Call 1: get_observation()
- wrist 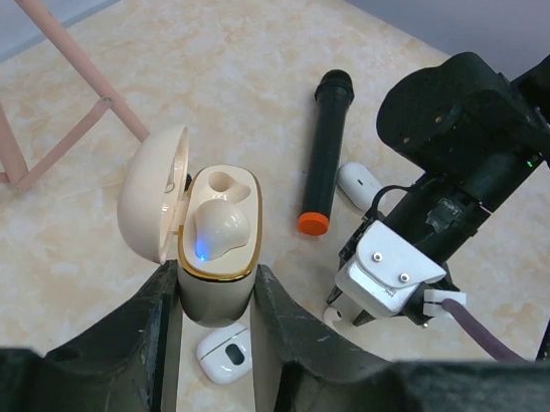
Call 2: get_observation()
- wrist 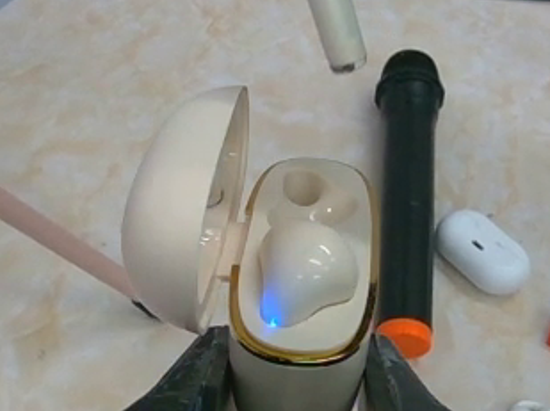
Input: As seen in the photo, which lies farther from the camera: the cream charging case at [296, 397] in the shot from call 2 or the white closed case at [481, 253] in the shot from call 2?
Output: The white closed case
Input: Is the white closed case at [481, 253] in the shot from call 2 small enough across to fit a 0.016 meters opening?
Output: No
